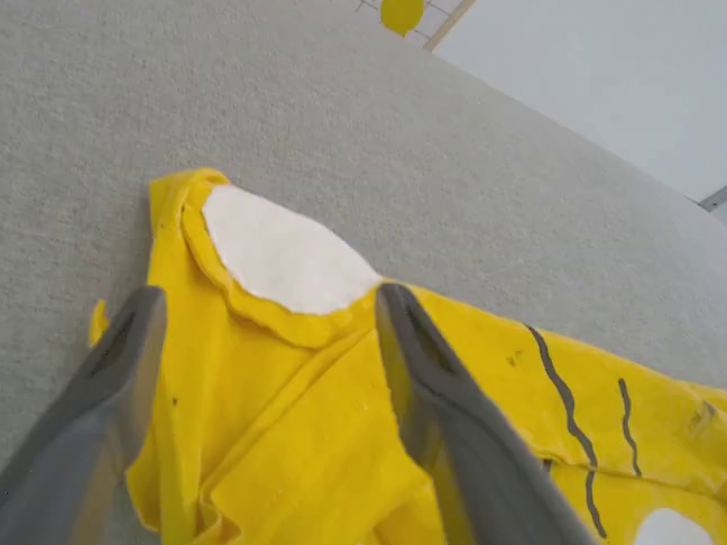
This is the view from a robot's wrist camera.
### What distance separates the garment at pixel <274, 442> from the camera?
a. 9 cm b. 15 cm c. 23 cm d. 6 cm
b.

### What distance separates the surface at <523, 127> from the camera?
a. 92 cm b. 48 cm
b.

### What distance separates the surface at <460, 329> from the camera?
a. 25 cm b. 12 cm c. 3 cm d. 6 cm
a.

### What distance separates the surface at <601, 343> from the camera?
a. 35 cm b. 55 cm
a.

### What distance separates the surface at <255, 271> from the camera?
a. 13 cm b. 18 cm c. 25 cm
b.

### What distance separates the surface at <293, 130> from the camera?
a. 18 cm b. 27 cm c. 11 cm d. 42 cm
b.

### hey which is further back, the surface at <439, 396> or the surface at <37, 145>
a. the surface at <37, 145> b. the surface at <439, 396>
a.

